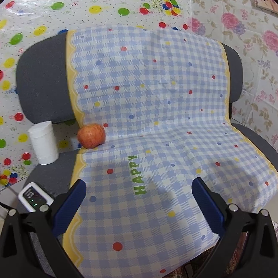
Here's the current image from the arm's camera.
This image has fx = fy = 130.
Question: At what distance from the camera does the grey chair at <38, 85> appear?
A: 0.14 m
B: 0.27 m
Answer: B: 0.27 m

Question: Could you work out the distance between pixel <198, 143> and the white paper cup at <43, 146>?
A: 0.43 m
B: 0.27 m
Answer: A: 0.43 m

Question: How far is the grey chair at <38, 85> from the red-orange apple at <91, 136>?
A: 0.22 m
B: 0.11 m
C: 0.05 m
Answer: A: 0.22 m

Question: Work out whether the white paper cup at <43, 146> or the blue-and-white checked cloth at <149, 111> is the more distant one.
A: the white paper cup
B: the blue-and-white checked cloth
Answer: B: the blue-and-white checked cloth

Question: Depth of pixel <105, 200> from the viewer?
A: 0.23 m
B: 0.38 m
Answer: A: 0.23 m

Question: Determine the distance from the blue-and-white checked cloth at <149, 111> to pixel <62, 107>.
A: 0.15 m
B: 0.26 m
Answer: B: 0.26 m

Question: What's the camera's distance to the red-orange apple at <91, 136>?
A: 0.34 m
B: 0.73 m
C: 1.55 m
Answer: A: 0.34 m

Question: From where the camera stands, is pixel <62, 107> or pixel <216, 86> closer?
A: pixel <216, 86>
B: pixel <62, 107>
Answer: B: pixel <62, 107>

